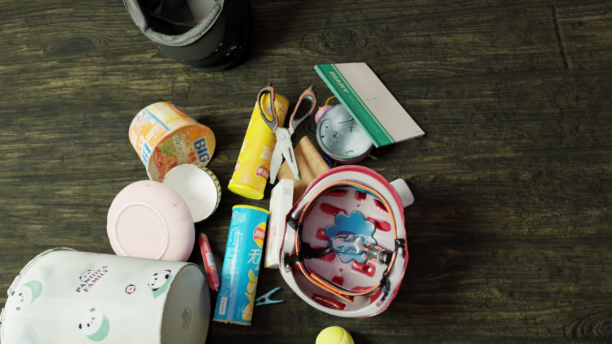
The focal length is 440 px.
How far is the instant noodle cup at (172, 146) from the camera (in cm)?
89.0
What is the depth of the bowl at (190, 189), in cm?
87.1
